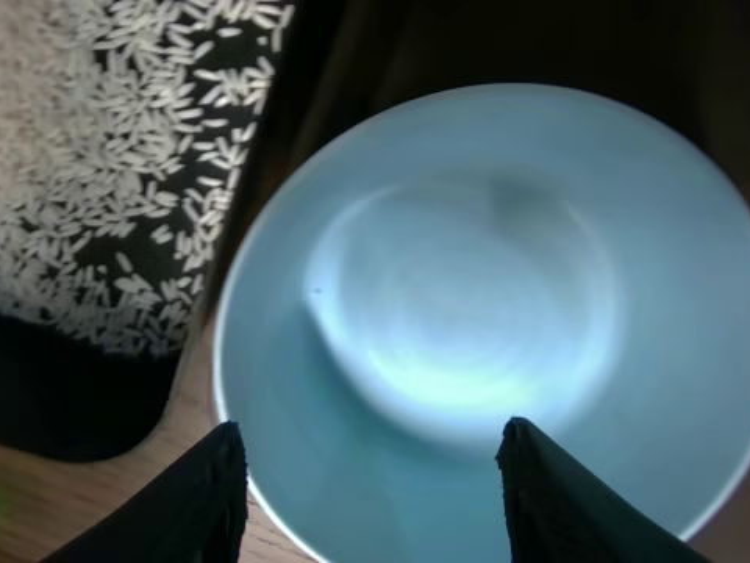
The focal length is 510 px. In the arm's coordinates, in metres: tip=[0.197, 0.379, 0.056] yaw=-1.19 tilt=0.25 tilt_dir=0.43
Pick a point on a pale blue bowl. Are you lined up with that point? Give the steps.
Pale blue bowl: pixel (502, 265)
Going straight down, the gripper lands at: (367, 356)
Gap right in the image ≈ 0.038 m
Gap up in the image ≈ 0.029 m
Image right, in the arm's axes = (cos(yaw), sin(yaw)) = (cos(-1.19), sin(-1.19)) = (0.372, -0.928)
Image up, in the arm's axes = (-sin(yaw), cos(yaw)) = (0.928, 0.372)
Move = gap right * image right + gap up * image up = 0.038 * (0.372, -0.928) + 0.029 * (0.928, 0.372) = (0.041, -0.024) m
Goal = tip + move = (0.197, 0.379) + (0.041, -0.024) = (0.238, 0.355) m
Length of the move = sqrt(0.041^2 + (-0.024)^2) = 0.048 m
Lined up (within 0.02 m)? 0.048 >= 0.02, so no
